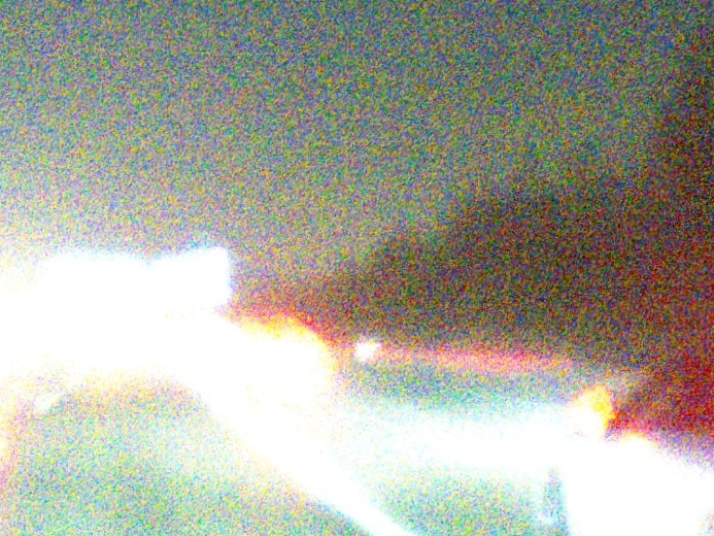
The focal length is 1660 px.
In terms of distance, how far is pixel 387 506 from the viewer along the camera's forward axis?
14.2 meters

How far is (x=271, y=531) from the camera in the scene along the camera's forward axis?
12.6 m

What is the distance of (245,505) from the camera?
1475 centimetres

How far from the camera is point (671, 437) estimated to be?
922cm

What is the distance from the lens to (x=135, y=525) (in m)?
12.8

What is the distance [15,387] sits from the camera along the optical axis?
105ft

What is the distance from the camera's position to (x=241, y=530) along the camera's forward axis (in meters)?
12.4

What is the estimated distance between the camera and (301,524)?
13.4 meters
